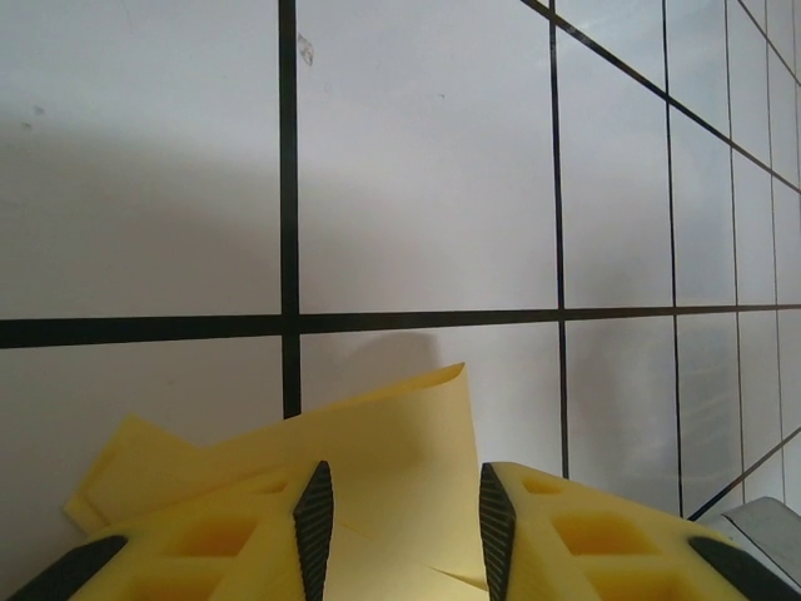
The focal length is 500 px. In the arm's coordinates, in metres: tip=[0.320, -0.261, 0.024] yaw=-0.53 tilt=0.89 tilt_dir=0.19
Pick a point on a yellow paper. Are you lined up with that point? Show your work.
Yellow paper: pixel (396, 443)
Spot straight below the gripper: (355, 468)
Offset right in the image ≈ 0.011 m
Offset up in the image ≈ 0.003 m
Image right, in the arm's axes = (cos(yaw), sin(yaw)) = (cos(-0.53), sin(-0.53)) = (0.863, -0.506)
Image up, in the arm's axes = (-sin(yaw), cos(yaw)) = (0.506, 0.863)
Move = offset right × image right + offset up × image up = 0.011 × (0.863, -0.506) + 0.003 × (0.506, 0.863) = (0.011, -0.003) m
Goal = tip + move = (0.320, -0.261) + (0.011, -0.003) = (0.331, -0.264) m
Length of the move = √(0.011² + (-0.003)²) = 0.011 m
Lined up (within 0.02 m)? 0.011 < 0.02, so yes
